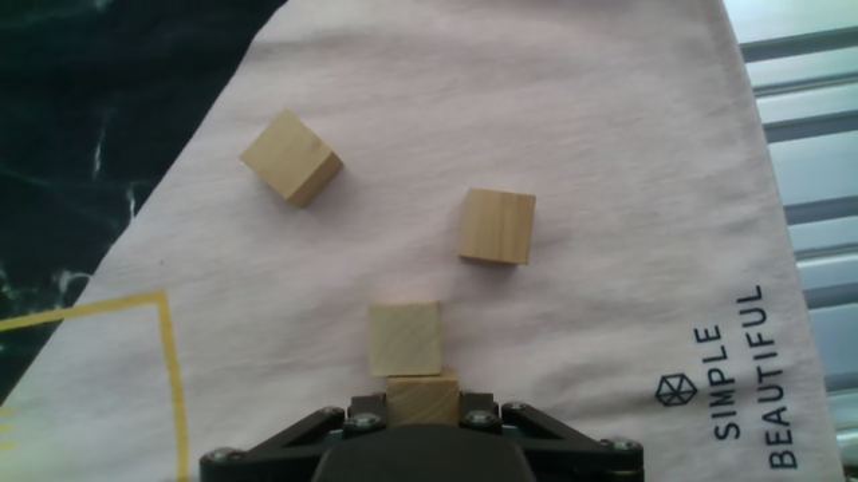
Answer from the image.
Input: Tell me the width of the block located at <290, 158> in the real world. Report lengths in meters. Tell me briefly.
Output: Measured across, the block located at <290, 158> comes to 0.036m.
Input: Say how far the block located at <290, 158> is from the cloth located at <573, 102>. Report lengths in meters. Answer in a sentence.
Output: The actual distance between the block located at <290, 158> and the cloth located at <573, 102> is close to 0.136m.
